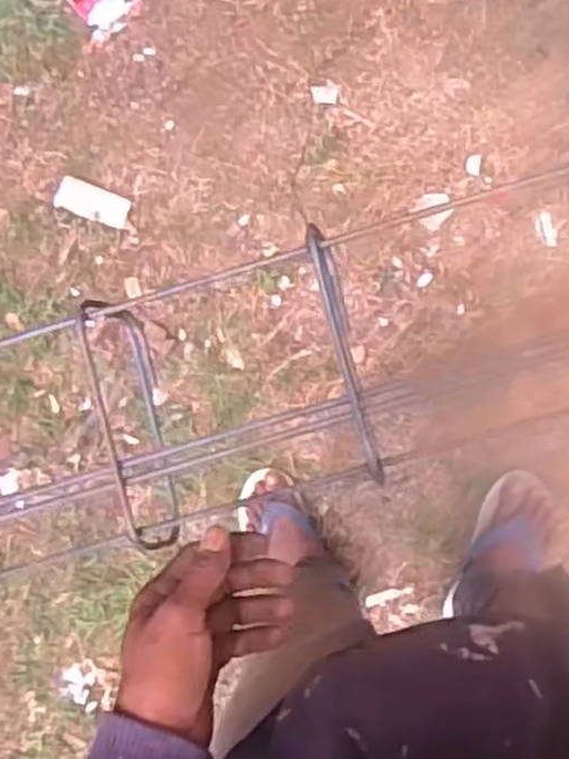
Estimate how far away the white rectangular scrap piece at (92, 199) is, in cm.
138.2
